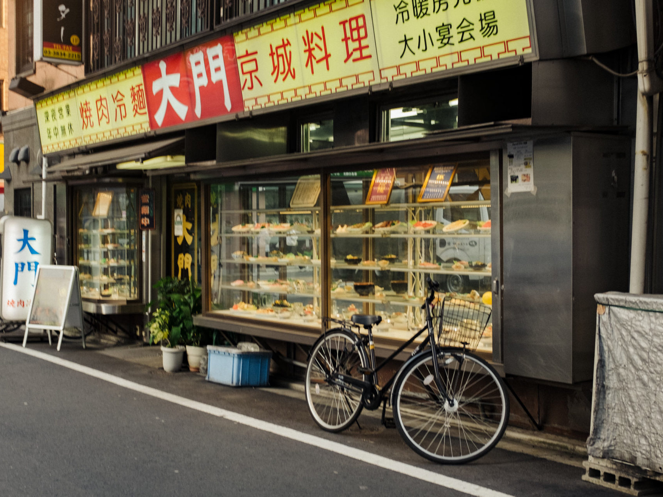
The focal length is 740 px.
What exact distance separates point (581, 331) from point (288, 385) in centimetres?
412

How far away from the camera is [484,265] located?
756cm

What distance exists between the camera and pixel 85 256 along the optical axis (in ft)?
48.5

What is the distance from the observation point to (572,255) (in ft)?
20.7

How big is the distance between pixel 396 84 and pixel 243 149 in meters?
3.01

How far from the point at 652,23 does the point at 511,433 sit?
148 inches

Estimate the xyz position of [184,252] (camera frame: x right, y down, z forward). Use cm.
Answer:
(-249, 8, 1248)

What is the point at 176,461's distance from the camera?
596 centimetres

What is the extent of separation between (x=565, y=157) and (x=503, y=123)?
61 cm

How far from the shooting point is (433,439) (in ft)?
21.1

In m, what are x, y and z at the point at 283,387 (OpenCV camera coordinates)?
(-0.60, 1.75, 9.30)

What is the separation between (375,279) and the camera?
29.0 ft

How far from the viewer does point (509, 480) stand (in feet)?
18.2

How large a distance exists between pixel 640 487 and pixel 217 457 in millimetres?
3228

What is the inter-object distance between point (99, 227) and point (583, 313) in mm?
10368

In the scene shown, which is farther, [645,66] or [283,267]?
[283,267]

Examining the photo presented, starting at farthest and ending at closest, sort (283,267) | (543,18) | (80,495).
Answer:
(283,267), (543,18), (80,495)

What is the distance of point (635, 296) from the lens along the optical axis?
18.1 ft

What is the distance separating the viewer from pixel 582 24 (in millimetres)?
6367

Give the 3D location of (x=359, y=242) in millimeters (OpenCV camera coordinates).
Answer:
(337, -72, 8920)

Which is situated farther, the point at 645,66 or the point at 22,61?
the point at 22,61

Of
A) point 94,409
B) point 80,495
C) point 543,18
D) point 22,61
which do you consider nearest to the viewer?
point 80,495

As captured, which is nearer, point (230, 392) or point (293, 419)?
point (293, 419)
